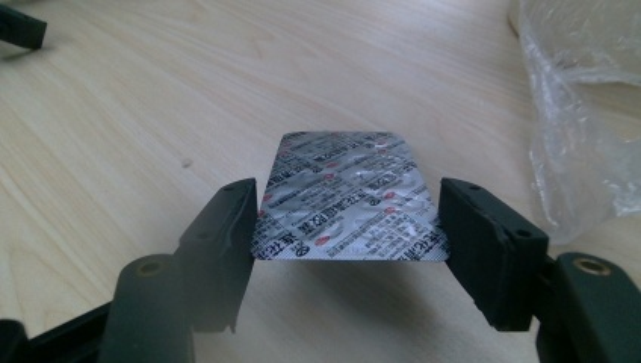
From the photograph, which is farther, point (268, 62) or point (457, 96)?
point (268, 62)

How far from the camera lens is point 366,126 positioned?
0.18m

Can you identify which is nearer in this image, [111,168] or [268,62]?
[111,168]

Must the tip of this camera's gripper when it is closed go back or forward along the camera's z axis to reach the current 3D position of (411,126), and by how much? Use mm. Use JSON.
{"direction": "forward", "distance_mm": 63}

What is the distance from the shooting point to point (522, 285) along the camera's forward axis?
68 mm

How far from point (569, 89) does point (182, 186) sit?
0.612ft

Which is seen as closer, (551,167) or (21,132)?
(551,167)

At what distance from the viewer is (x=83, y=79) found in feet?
0.73

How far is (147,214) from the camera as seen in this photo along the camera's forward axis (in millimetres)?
154

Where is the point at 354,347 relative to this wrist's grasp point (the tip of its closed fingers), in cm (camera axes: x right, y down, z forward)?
(0.3, 5.2, 0.4)

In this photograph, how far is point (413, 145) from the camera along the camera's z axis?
0.551ft

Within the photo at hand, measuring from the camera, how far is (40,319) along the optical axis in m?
0.13

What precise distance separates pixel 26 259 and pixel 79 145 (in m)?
0.07

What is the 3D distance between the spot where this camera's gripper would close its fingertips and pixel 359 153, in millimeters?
28

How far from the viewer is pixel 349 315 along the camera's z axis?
0.12 meters

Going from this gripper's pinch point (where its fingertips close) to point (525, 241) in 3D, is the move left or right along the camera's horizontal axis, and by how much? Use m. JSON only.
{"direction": "right", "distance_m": 0.032}

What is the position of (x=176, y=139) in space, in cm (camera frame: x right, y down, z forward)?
(-8.0, -2.3, 18.1)

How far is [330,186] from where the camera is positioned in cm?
10.6

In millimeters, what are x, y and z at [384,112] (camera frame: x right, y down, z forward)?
(36, -38, 183)

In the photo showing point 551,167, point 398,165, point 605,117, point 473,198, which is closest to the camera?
point 473,198

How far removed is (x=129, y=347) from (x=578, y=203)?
165mm

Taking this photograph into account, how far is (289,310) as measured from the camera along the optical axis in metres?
0.12

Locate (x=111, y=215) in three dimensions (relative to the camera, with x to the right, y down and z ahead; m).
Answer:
(-0.099, 0.016, 0.155)

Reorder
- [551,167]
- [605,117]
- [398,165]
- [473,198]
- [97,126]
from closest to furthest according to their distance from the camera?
[473,198]
[398,165]
[551,167]
[605,117]
[97,126]

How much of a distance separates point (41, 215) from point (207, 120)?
0.303ft

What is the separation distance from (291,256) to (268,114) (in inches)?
4.88

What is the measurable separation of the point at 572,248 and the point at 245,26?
0.793 ft
